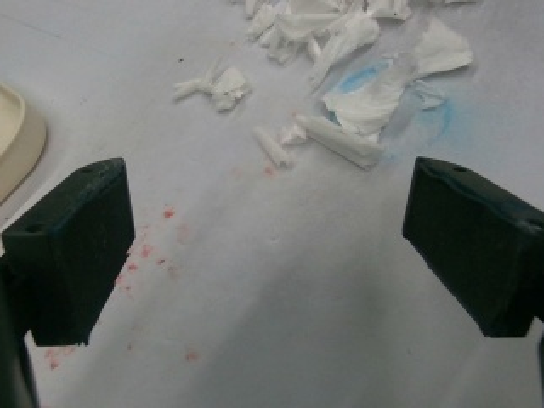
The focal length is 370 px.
> What's the depth of the point at (x=187, y=77) in this frame? Answer in cm.
The camera is 19.3 centimeters from the point at (x=187, y=77).
> What depth would a depth sensor at the camera report for the point at (x=390, y=84)? Answer in cm.
Roughly 15.6 centimeters from the viewpoint.
> What distance is there between the paper scraps at pixel (x=349, y=38) and the point at (x=451, y=143)? Answer in cm.
Just about 7.3 centimeters.
> Report the depth value at the paper scraps at pixel (x=349, y=38). Answer in cm.
About 17.4 centimeters from the camera.
